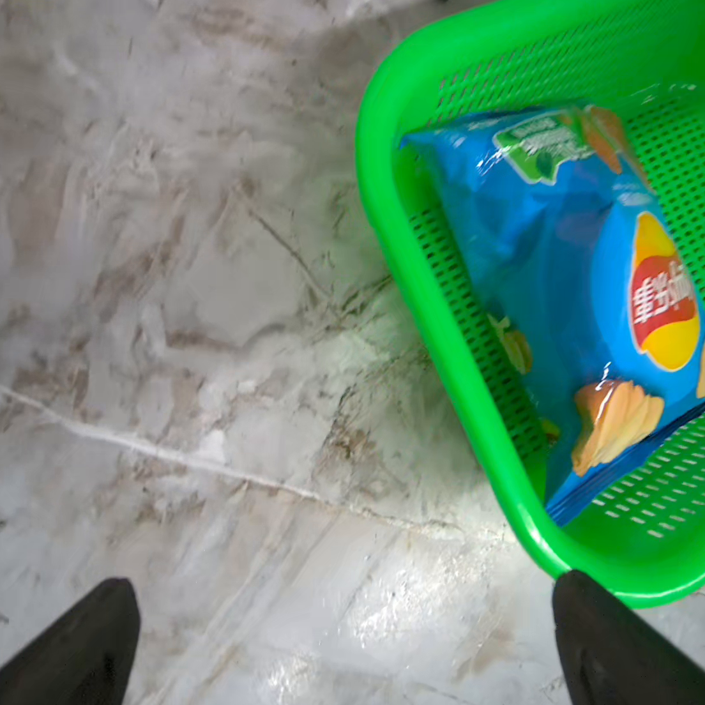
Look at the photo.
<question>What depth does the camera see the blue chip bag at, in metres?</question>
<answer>0.203 metres</answer>
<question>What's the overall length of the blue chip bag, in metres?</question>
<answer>0.185 metres</answer>
